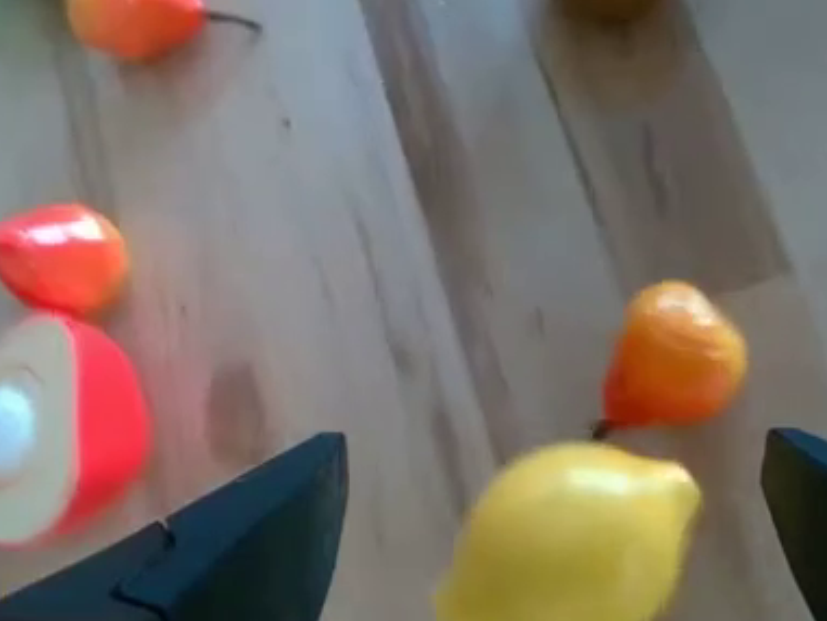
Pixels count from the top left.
From fingertips to the orange pear-shaped fruit @ (673, 357), what's the distance in metres?
=> 0.055 meters
Fingertips to the yellow lemon @ (569, 548): how far in metres?
=> 0.035 meters
